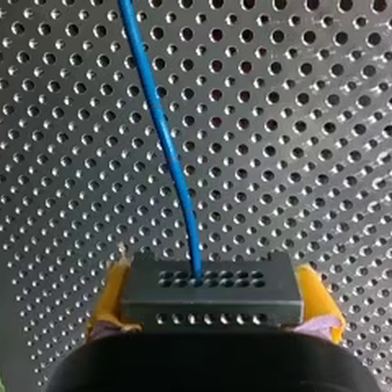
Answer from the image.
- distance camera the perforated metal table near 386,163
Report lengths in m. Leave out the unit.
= 0.350
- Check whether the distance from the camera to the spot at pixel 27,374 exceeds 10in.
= Yes
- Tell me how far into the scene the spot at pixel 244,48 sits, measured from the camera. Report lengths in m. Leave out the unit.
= 0.329
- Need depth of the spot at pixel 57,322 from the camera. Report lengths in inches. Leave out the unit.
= 19.2
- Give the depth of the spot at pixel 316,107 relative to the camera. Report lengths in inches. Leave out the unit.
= 13.4
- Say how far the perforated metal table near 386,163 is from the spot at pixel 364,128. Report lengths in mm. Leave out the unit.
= 31
